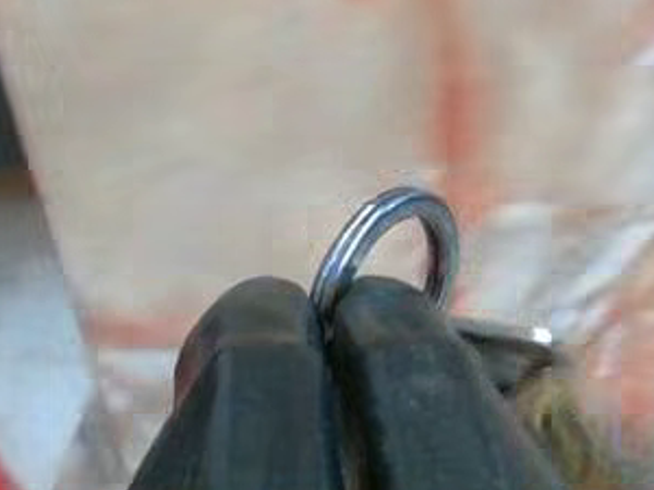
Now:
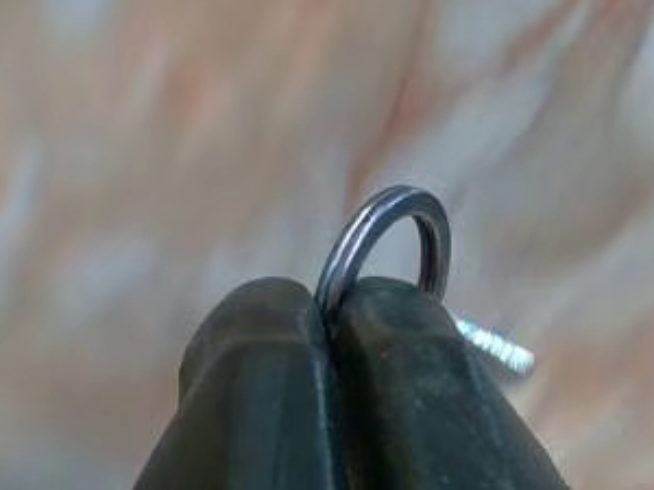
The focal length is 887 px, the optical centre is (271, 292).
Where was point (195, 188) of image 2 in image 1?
out of view
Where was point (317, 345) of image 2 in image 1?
on the gripper
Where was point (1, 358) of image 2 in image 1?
out of view
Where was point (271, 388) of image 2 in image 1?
on the gripper
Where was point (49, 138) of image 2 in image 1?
out of view
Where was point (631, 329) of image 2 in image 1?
out of view
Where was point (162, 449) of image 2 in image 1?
on the gripper
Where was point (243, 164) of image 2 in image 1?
out of view
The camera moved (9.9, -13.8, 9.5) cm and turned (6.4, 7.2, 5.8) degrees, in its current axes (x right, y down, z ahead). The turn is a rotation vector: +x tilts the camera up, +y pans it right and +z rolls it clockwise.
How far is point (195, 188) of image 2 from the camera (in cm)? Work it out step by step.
In image 1: out of view, so can't triangulate
Depth by eye ≈ 15.0 cm
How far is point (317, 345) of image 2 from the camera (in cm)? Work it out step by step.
In image 1: it moves with the camera, so can't triangulate
Depth by eye ≈ 7.8 cm
